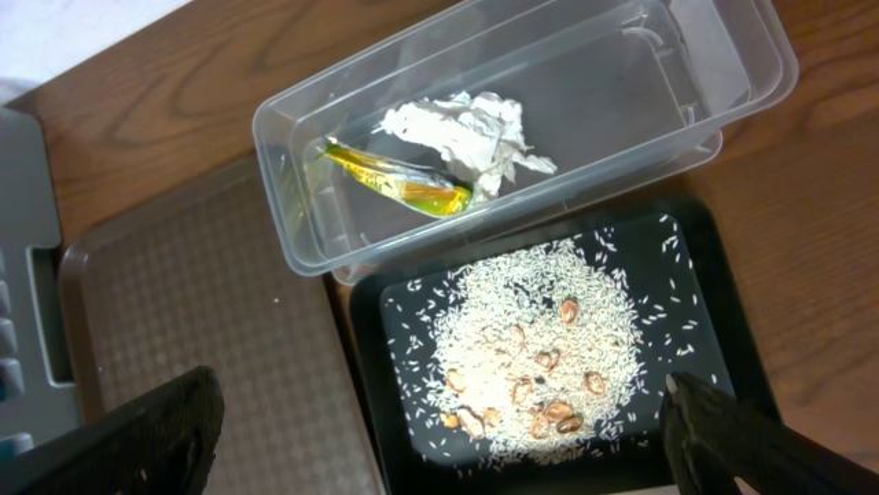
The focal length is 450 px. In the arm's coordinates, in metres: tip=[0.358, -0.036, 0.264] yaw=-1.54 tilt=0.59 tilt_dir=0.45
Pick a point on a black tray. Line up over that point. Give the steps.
Black tray: at (724, 362)
Where the gripper would land: (525, 323)
Gap right in the image ≈ 0.140 m
Gap up in the image ≈ -0.025 m
Image right, in the arm's axes = (cos(yaw), sin(yaw)) = (cos(-1.54), sin(-1.54)) = (0.031, -1.000)
Image up, in the arm's axes = (-sin(yaw), cos(yaw)) = (1.000, 0.031)
Move = gap right · image right + gap up · image up = 0.140 · (0.031, -1.000) + (-0.025) · (1.000, 0.031) = (-0.021, -0.141) m
New position = tip + move = (0.358, -0.036) + (-0.021, -0.141) = (0.337, -0.177) m
Length of the move = √((-0.021)² + (-0.141)²) = 0.143 m
Lined up before moving (within 0.02 m)? 0.143 ≥ 0.02, so no
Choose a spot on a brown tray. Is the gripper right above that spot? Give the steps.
Brown tray: at (184, 294)
Where the gripper would land: (525, 323)
Gap right in the image ≈ -0.333 m
Gap up in the image ≈ 0.020 m
Image right, in the arm's axes = (cos(yaw), sin(yaw)) = (cos(-1.54), sin(-1.54)) = (0.031, -1.000)
Image up, in the arm's axes = (-sin(yaw), cos(yaw)) = (1.000, 0.031)
Move = gap right · image right + gap up · image up = -0.333 · (0.031, -1.000) + 0.020 · (1.000, 0.031) = (0.010, 0.334) m
New position = tip + move = (0.358, -0.036) + (0.010, 0.334) = (0.368, 0.298) m
Length of the move = √(0.010² + 0.334²) = 0.334 m
Lined up (within 0.02 m)? 0.334 ≥ 0.02, so no
